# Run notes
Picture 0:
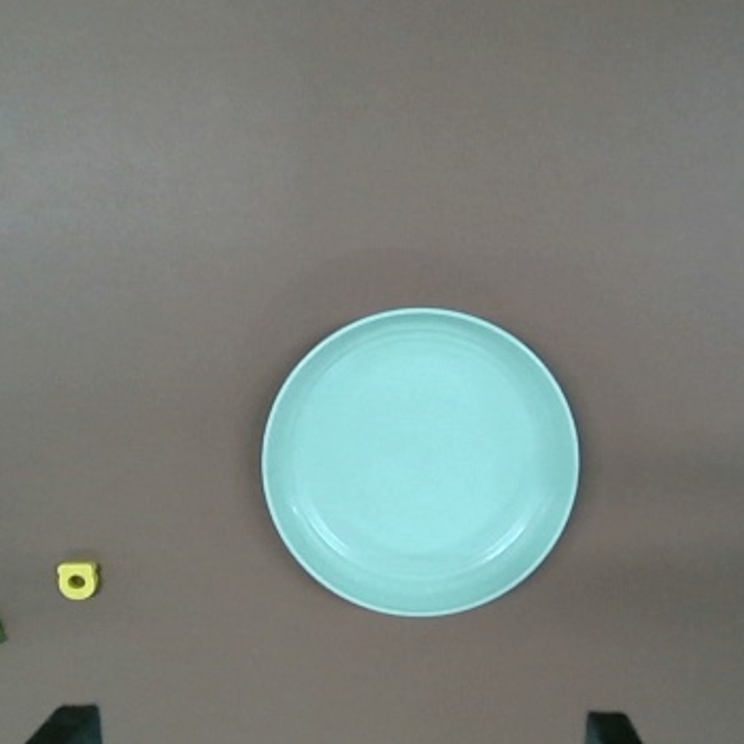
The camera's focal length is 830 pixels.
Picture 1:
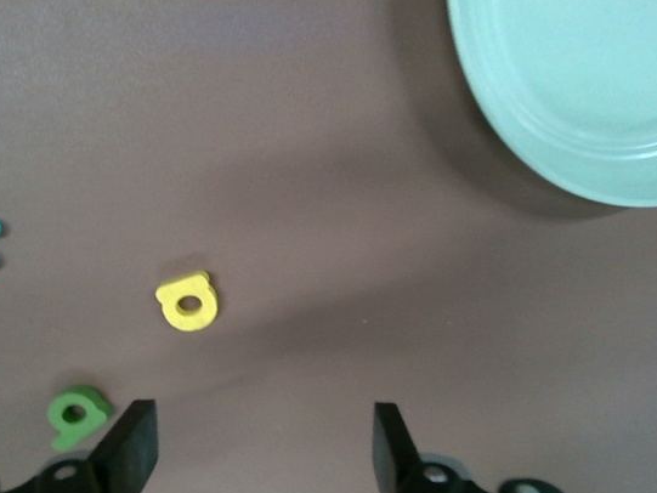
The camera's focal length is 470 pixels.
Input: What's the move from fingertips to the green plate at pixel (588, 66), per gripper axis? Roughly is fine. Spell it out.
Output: right by thirteen centimetres, then up by thirteen centimetres, then forward by five centimetres
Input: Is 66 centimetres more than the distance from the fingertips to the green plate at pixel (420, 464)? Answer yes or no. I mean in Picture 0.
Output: yes
